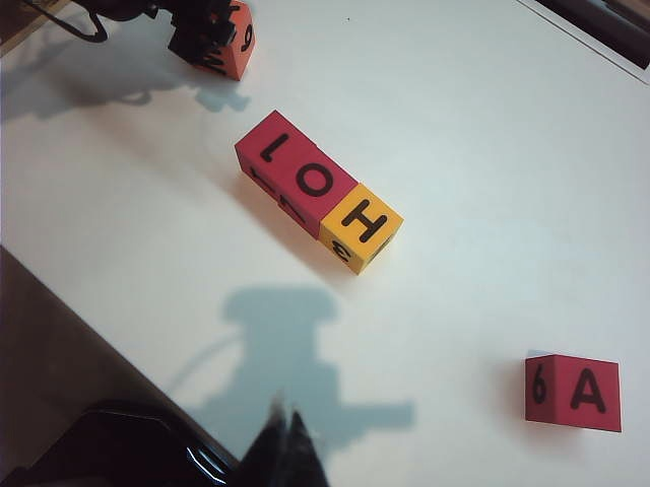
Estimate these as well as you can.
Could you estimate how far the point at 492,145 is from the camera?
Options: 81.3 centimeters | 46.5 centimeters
46.5 centimeters
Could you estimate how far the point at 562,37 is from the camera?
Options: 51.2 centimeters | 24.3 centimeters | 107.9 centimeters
51.2 centimeters
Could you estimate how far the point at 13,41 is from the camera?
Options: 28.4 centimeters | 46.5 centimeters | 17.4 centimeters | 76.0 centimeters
46.5 centimeters
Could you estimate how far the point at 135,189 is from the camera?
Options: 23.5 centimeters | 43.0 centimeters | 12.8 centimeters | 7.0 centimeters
43.0 centimeters
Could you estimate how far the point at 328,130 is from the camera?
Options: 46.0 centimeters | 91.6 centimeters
46.0 centimeters
